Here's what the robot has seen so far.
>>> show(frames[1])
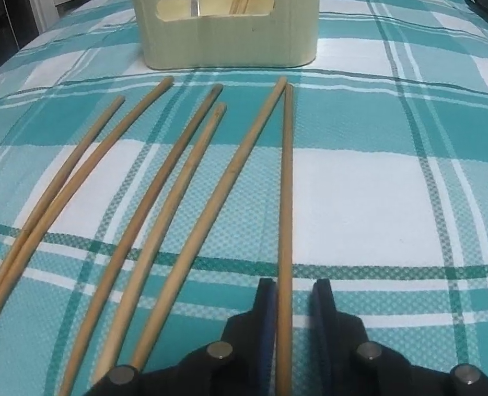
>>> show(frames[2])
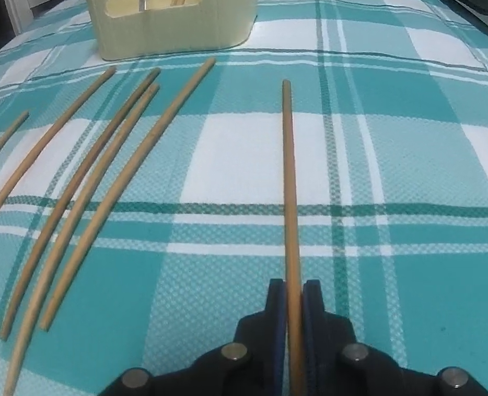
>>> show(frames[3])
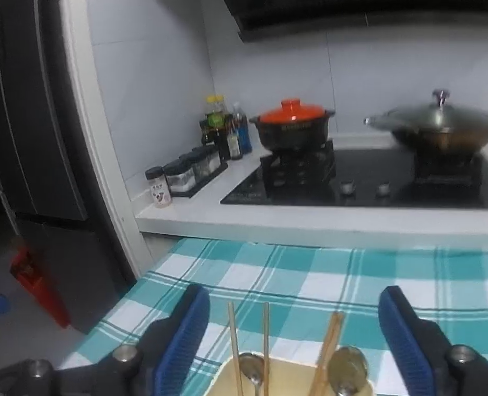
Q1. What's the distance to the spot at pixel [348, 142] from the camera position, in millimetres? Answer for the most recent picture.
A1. The depth of the spot at pixel [348, 142] is 1102 mm.

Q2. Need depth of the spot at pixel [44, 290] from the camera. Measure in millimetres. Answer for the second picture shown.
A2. From the look of it, the spot at pixel [44, 290] is 134 mm from the camera.

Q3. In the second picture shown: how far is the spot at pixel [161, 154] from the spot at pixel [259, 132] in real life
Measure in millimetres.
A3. The distance separating the spot at pixel [259, 132] and the spot at pixel [161, 154] is roughly 61 mm.

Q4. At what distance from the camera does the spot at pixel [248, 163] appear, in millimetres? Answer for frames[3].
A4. Along the camera's viewing axis, the spot at pixel [248, 163] is 1139 mm out.

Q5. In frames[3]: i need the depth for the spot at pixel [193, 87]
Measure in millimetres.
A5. The spot at pixel [193, 87] has a depth from the camera of 1141 mm.

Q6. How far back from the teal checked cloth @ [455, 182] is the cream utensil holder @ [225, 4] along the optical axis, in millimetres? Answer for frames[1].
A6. How much farther the cream utensil holder @ [225, 4] is than the teal checked cloth @ [455, 182] from the camera: 64 mm.

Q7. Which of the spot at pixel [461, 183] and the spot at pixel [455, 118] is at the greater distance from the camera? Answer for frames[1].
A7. Comparing the spot at pixel [461, 183] with the spot at pixel [455, 118], the object at greater depth is the spot at pixel [455, 118].

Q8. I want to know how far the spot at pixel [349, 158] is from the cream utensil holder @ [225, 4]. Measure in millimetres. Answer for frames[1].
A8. A string stretched from the spot at pixel [349, 158] to the cream utensil holder @ [225, 4] would measure 155 mm.

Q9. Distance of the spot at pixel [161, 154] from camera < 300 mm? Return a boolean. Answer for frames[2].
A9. true

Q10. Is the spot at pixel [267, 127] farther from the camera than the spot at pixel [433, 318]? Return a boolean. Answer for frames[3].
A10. true

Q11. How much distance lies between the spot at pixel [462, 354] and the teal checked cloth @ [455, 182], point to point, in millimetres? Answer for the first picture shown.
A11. The distance from the spot at pixel [462, 354] to the teal checked cloth @ [455, 182] is 99 mm.

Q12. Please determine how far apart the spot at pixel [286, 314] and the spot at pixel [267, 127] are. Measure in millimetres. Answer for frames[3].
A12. From the spot at pixel [286, 314] to the spot at pixel [267, 127] it is 533 mm.

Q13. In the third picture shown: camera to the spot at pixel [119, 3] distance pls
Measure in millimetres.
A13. The camera sees the spot at pixel [119, 3] at a depth of 772 mm.

